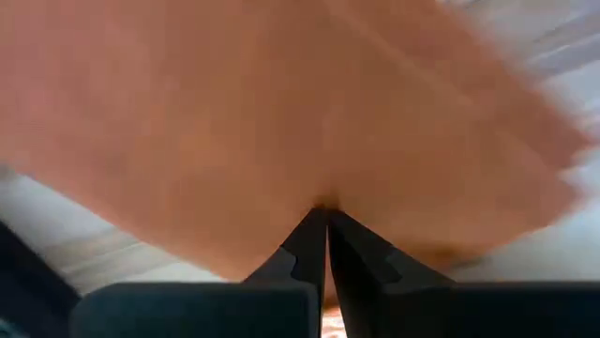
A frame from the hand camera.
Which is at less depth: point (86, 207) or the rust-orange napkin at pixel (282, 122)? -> the rust-orange napkin at pixel (282, 122)
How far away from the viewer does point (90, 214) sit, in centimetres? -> around 13.3 centimetres
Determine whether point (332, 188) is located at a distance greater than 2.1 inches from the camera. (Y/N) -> Y
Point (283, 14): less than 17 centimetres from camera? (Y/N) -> Y
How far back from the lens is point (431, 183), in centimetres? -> around 11.2 centimetres
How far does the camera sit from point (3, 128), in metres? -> around 0.114 metres
